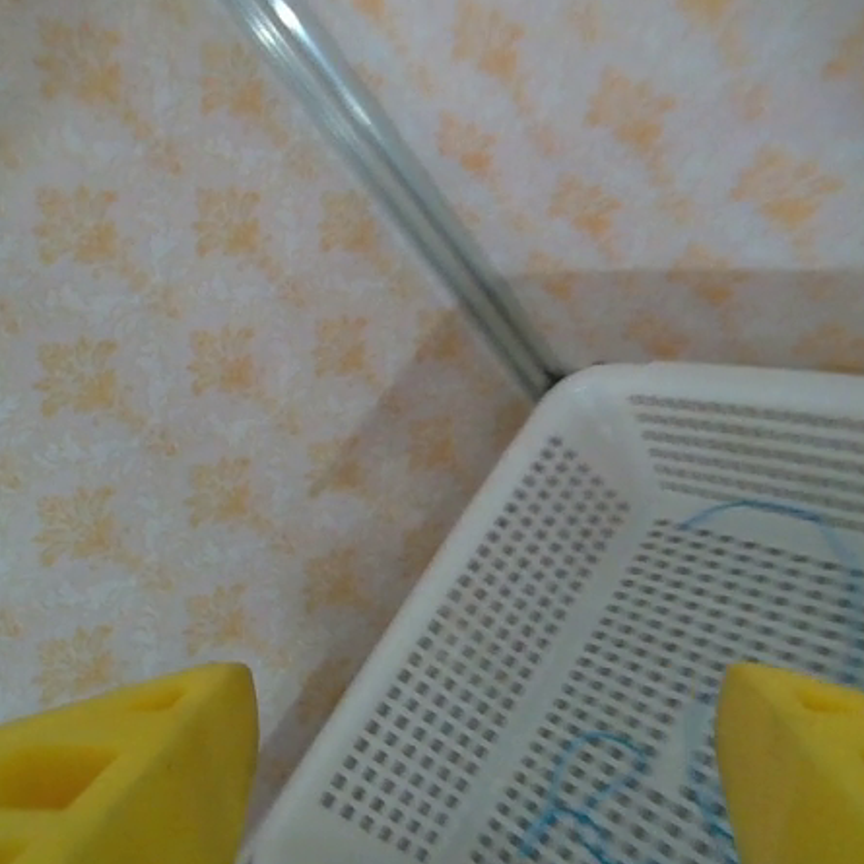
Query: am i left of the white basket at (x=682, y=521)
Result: yes
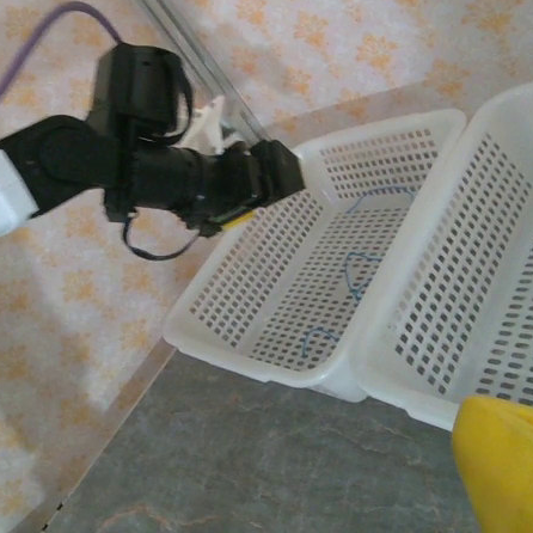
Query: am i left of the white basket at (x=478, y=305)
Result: yes
